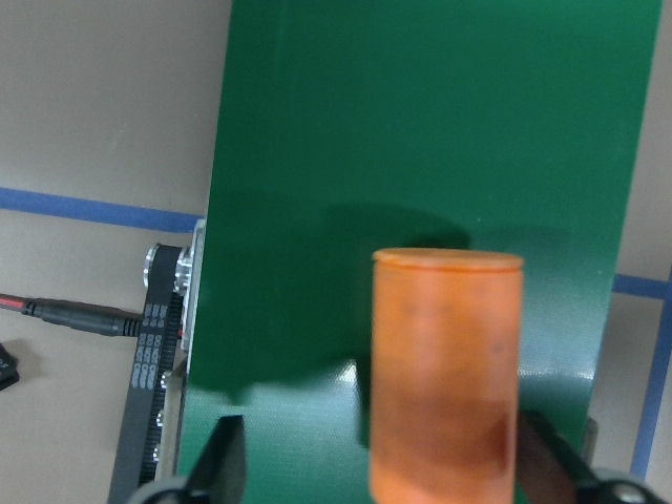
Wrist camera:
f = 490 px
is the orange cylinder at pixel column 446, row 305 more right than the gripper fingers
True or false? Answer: true
